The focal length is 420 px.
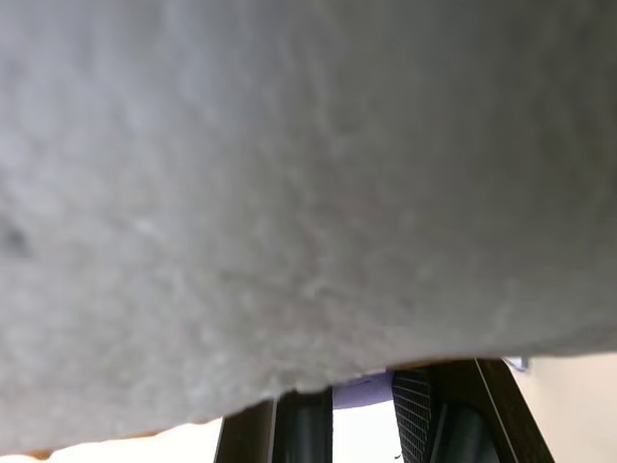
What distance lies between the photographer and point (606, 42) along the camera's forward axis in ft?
0.141

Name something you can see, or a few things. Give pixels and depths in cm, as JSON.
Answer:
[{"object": "box", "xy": [292, 176], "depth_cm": 4.6}]

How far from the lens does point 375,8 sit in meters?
0.041

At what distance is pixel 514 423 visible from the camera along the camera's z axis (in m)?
0.060

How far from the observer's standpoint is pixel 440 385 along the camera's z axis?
63mm

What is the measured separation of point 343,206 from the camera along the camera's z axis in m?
0.047

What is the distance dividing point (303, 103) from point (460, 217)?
2.2cm

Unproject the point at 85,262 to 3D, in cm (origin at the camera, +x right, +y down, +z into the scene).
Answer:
(-2.4, 0.3, 4.5)

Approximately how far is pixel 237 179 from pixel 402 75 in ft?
0.065

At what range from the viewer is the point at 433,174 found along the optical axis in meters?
0.045

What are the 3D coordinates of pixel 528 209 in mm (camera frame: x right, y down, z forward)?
(25, -3, 47)

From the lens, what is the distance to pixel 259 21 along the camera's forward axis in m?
0.041

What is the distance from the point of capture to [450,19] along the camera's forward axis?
4.1cm
